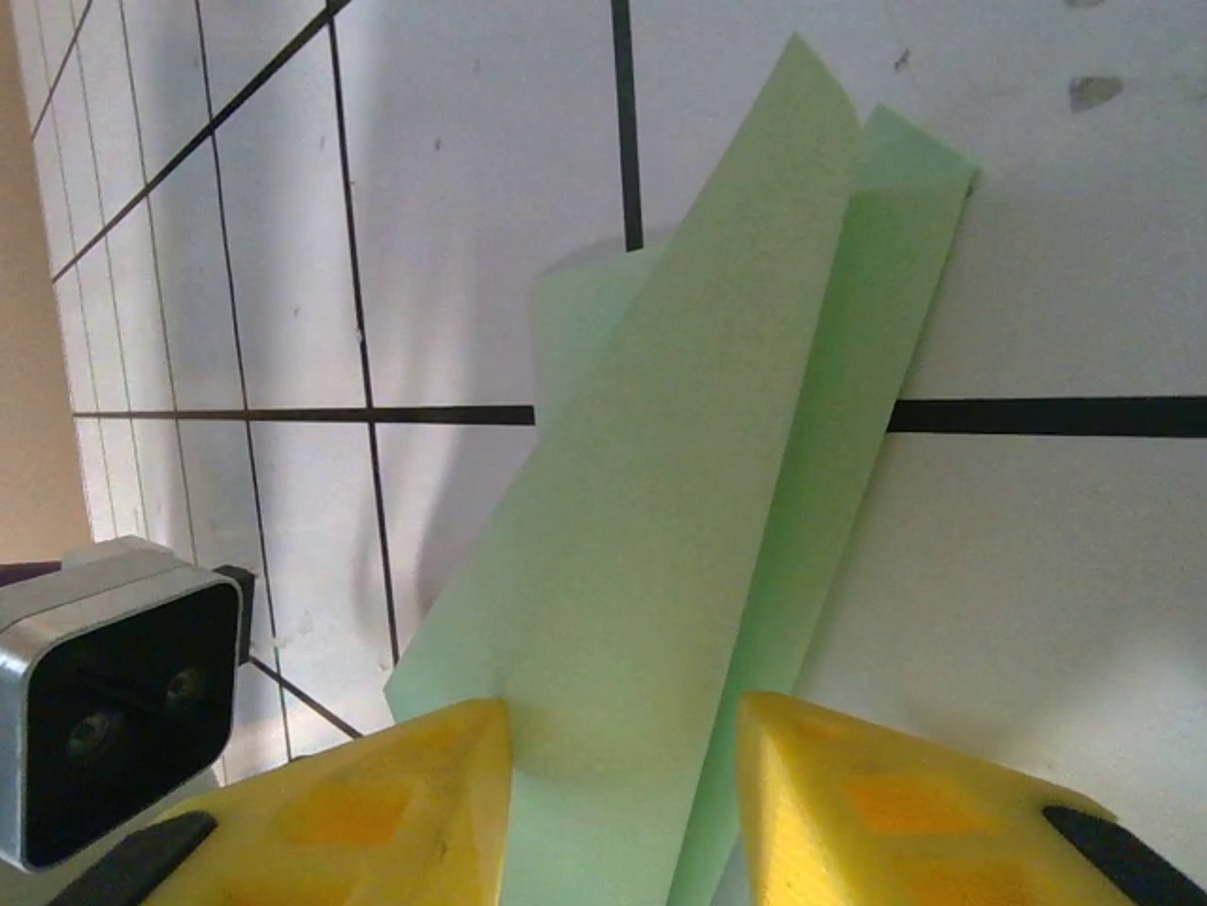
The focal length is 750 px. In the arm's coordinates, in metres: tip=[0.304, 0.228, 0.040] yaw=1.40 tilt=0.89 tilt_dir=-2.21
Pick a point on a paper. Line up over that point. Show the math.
Paper: pixel (593, 604)
Where the gripper would land: (619, 736)
Error right in the image ≈ -0.003 m
Error up in the image ≈ 0.017 m
Image right, in the arm's axes = (cos(yaw), sin(yaw)) = (cos(1.40), sin(1.40)) = (0.170, 0.985)
Image up, in the arm's axes = (-sin(yaw), cos(yaw)) = (-0.985, 0.170)
Move = error right × image right + error up × image up = -0.003 × (0.170, 0.985) + 0.017 × (-0.985, 0.170) = (-0.017, 0.000) m
Target = tip + move = (0.304, 0.228) + (-0.017, 0.000) = (0.287, 0.228) m
Length of the move = √((-0.017)² + 0.000²) = 0.017 m
Already lined up (within 0.02 m)? 0.017 < 0.02, so yes
